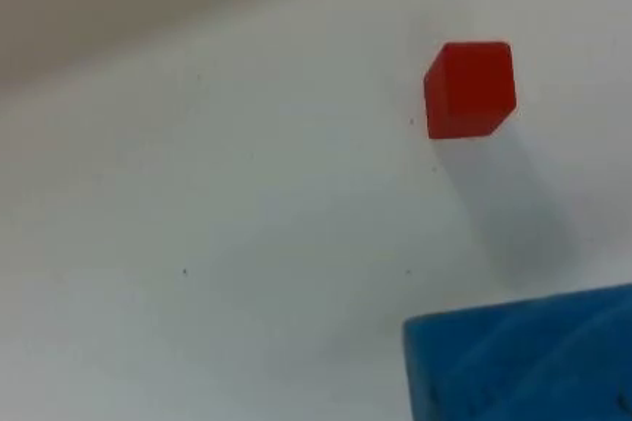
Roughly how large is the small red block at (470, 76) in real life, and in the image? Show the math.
True size ≈ 3.8 cm
Endpoints: (470, 43), (470, 136)
Apparent size = 136 − 43 = 93 px
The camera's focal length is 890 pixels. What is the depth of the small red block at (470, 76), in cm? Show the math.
Distance from the camera = focal length × true size ÷ apparent size = 890 × 3.8 ÷ 93 = 36.4 cm
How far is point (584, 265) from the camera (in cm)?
38.2
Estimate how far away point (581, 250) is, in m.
0.38
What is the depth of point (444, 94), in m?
0.36
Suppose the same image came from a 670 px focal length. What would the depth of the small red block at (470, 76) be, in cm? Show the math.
Distance from the camera = focal length × true size ÷ apparent size = 670 × 3.8 ÷ 93 = 27.4 cm
